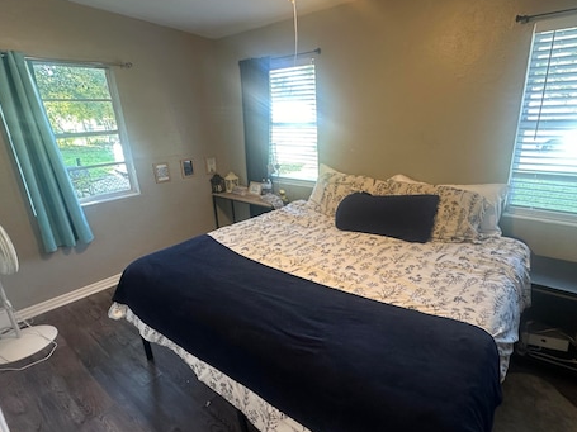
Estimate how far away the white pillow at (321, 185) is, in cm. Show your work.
Edges: (332, 167), (313, 203)
Physical span ~ 35.8 cm
Span in pixels = sqrt((332 - 313)**2 + (203 - 167)**2) = 41 px
Focal length ~ 310 px
Depth = focal length * physical span / span in pixels = 310 * 35.8 / 41 = 270.7 cm
